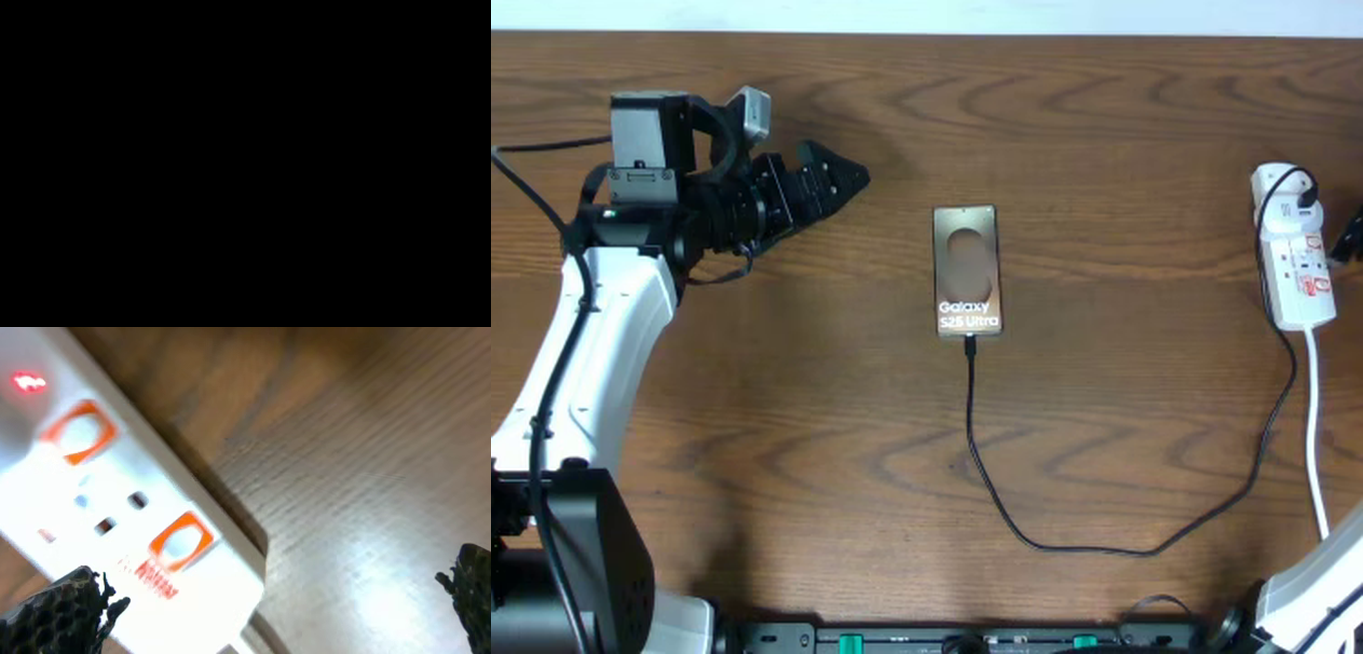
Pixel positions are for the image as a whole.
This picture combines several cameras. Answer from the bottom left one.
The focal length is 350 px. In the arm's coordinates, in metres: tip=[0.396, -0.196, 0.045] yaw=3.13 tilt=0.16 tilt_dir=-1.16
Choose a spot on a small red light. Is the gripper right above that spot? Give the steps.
Small red light: pixel (26, 382)
Spot straight below the gripper: (273, 500)
Offset right in the image ≈ -0.084 m
Offset up in the image ≈ 0.051 m
Image right, in the arm's axes = (cos(yaw), sin(yaw)) = (cos(3.13), sin(3.13)) = (-1.000, 0.012)
Image up, in the arm's axes = (-sin(yaw), cos(yaw)) = (-0.012, -1.000)
Move = offset right · image right + offset up · image up = -0.084 · (-1.000, 0.012) + 0.051 · (-0.012, -1.000) = (0.083, -0.052) m
Goal = tip + move = (0.396, -0.196) + (0.083, -0.052) = (0.479, -0.248) m
Distance to move = √(0.083² + (-0.052)²) = 0.098 m
Lined up (within 0.02 m)? 0.098 ≥ 0.02, so no
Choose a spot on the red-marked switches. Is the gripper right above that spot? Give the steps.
Red-marked switches: pixel (79, 435)
Spot straight below the gripper: (273, 500)
Offset right in the image ≈ -0.068 m
Offset up in the image ≈ 0.032 m
Image right, in the arm's axes = (cos(yaw), sin(yaw)) = (cos(3.13), sin(3.13)) = (-1.000, 0.012)
Image up, in the arm's axes = (-sin(yaw), cos(yaw)) = (-0.012, -1.000)
Move = offset right · image right + offset up · image up = -0.068 · (-1.000, 0.012) + 0.032 · (-0.012, -1.000) = (0.068, -0.033) m
Goal = tip + move = (0.396, -0.196) + (0.068, -0.033) = (0.464, -0.229) m
Distance to move = √(0.068² + (-0.033)²) = 0.076 m
Lined up (within 0.02 m)? 0.076 ≥ 0.02, so no
